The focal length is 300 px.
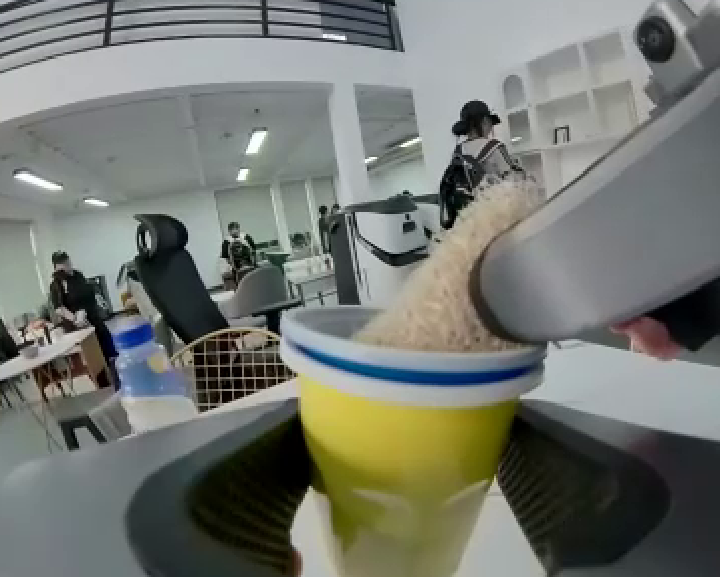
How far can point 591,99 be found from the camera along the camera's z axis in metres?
1.327

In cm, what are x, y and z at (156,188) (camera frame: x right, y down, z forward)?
(-372.2, -170.1, 487.7)

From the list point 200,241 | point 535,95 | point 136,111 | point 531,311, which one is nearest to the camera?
point 531,311

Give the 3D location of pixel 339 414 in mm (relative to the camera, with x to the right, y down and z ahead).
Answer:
(-5, 28, 66)

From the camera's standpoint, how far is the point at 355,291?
236.9 centimetres

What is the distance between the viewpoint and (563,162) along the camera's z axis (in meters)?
1.772

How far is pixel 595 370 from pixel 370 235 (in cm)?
191.2

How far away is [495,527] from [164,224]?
1.288 m

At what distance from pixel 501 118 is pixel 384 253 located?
1392mm

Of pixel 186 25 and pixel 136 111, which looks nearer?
pixel 186 25

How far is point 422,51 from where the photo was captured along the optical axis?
8.634 feet

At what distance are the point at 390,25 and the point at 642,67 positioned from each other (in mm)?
2989

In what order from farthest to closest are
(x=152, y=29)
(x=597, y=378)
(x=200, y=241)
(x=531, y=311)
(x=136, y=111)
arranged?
1. (x=200, y=241)
2. (x=136, y=111)
3. (x=152, y=29)
4. (x=597, y=378)
5. (x=531, y=311)

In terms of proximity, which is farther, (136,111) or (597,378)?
(136,111)

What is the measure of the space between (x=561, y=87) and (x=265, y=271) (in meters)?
2.343

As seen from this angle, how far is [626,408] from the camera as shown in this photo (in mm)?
267

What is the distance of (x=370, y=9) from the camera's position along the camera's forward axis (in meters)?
2.764

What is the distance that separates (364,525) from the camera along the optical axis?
74 mm

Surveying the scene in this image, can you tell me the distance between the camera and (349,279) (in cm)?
238.9

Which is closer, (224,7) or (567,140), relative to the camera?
(567,140)

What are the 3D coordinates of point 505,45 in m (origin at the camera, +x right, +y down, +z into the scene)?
(1.116, -1.926, 1.791)

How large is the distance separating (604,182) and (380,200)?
7.242 feet

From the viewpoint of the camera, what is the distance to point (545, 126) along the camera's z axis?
1.746 meters
